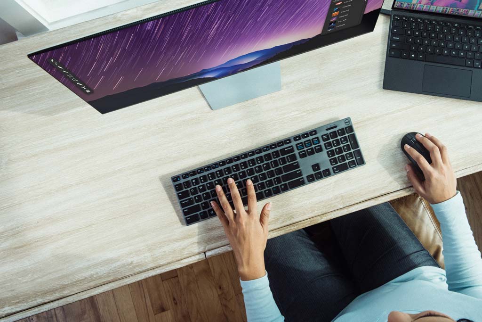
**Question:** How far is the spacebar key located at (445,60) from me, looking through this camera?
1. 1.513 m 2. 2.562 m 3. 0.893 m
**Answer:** 3. 0.893 m

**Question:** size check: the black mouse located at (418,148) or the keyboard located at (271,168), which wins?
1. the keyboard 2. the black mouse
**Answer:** 1. the keyboard

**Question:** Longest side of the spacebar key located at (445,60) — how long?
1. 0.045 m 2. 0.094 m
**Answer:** 2. 0.094 m

